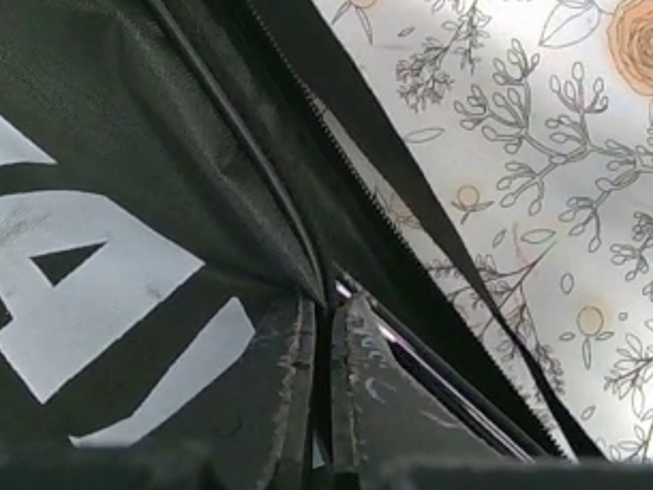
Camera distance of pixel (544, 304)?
I'd estimate 25.6 centimeters.
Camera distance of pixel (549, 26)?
I'd estimate 26.6 centimeters.
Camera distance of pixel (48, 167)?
I'd estimate 17.3 centimeters.
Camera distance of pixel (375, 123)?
I'd estimate 24.0 centimeters.
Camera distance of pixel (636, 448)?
I'd estimate 26.0 centimeters.
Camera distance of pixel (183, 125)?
I'd estimate 16.6 centimeters.
